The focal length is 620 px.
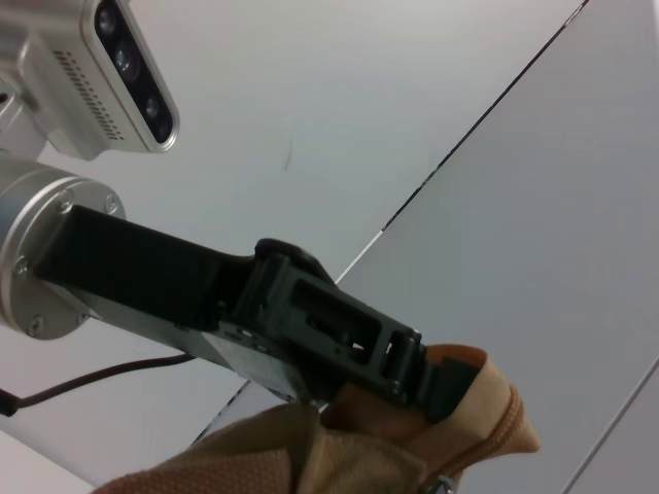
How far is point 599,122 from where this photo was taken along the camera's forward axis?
0.746m

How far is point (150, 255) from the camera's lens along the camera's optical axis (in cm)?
15.6

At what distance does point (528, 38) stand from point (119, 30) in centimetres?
75.3

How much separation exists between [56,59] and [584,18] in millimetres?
836

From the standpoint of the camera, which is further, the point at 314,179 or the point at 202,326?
the point at 314,179

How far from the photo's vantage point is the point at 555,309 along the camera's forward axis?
626mm

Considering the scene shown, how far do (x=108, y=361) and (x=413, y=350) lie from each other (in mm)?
604

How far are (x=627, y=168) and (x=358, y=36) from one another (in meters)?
0.337

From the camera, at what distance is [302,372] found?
148 mm

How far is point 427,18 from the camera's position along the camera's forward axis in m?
0.774

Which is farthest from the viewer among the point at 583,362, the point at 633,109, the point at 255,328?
the point at 633,109

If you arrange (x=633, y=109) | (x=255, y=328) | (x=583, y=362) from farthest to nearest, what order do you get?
(x=633, y=109)
(x=583, y=362)
(x=255, y=328)

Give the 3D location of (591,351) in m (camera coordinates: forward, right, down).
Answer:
(0.579, 0.235, 0.095)

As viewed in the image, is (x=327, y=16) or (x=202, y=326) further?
(x=327, y=16)

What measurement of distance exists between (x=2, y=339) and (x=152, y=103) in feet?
1.602

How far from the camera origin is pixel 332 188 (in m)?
0.770

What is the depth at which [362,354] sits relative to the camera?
0.140m

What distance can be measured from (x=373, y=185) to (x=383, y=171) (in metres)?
0.023

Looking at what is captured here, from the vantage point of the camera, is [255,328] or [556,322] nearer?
[255,328]

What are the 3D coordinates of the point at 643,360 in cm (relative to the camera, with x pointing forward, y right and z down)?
(55.0, 26.8, 9.8)

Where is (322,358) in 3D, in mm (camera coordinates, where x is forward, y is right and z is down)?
(137, -3, 24)

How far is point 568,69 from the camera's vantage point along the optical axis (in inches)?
32.51

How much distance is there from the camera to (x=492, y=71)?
836mm
